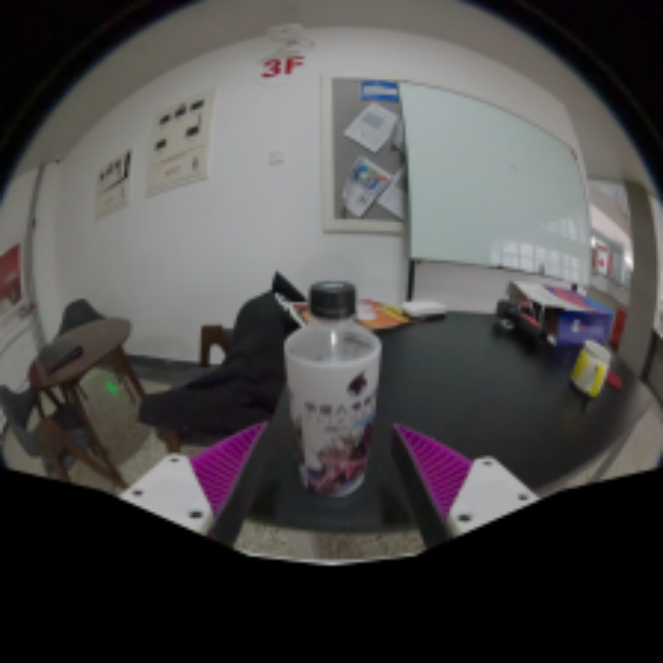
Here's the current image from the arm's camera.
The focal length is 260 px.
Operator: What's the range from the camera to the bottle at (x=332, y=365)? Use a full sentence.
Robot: The bottle at (x=332, y=365) is at a depth of 14.8 centimetres.
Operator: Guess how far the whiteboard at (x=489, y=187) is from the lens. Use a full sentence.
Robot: The whiteboard at (x=489, y=187) sits 82.2 centimetres from the camera.
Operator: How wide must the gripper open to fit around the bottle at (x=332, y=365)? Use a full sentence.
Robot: The true width of the bottle at (x=332, y=365) is 5.4 centimetres.
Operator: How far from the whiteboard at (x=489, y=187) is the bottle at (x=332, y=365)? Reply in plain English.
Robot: Straight-line distance, the bottle at (x=332, y=365) to the whiteboard at (x=489, y=187): 114.3 centimetres.
